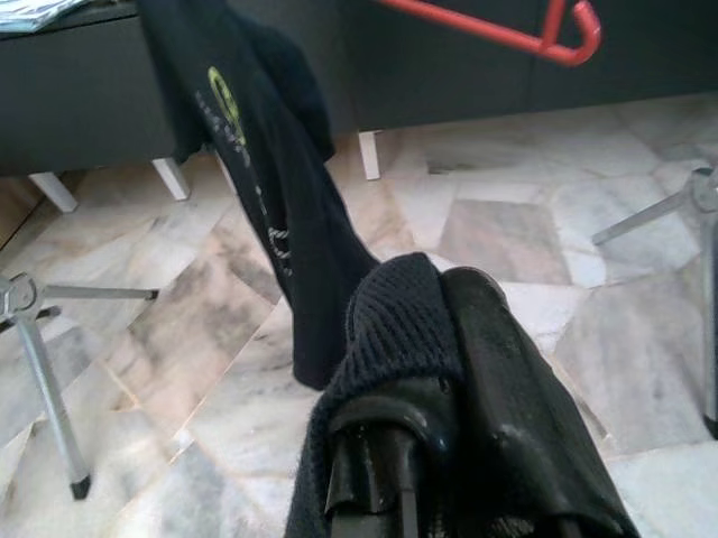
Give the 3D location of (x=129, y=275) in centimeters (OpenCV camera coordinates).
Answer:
(-61.0, 2.7, 118.5)

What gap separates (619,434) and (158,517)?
2.614ft

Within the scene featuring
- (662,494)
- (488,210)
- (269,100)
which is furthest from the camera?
(488,210)

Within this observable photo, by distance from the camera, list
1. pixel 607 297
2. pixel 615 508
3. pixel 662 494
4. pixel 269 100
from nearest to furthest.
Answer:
pixel 615 508 → pixel 269 100 → pixel 662 494 → pixel 607 297

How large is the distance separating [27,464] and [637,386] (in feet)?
3.817

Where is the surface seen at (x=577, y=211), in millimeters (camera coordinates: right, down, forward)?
(511, -127, 1071)

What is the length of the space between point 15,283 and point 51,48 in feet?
1.670

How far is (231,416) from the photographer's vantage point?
2.876ft

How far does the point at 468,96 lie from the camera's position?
96.2cm

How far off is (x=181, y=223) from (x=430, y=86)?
2.574ft

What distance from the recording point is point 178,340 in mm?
1016

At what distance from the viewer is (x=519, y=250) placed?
1024 mm

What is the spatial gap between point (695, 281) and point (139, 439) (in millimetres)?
1146

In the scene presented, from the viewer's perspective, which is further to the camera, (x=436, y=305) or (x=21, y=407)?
(x=21, y=407)

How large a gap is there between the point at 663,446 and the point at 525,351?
85.2 cm

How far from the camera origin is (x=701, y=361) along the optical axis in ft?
2.655

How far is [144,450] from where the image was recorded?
0.863 m

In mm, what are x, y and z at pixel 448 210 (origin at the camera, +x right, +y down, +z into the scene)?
(218, -138, 1142)

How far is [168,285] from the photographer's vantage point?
1137 mm

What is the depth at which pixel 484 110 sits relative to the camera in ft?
3.238

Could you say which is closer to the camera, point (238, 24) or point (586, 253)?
point (238, 24)

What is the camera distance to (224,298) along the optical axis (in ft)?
3.520

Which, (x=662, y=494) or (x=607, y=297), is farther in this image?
(x=607, y=297)
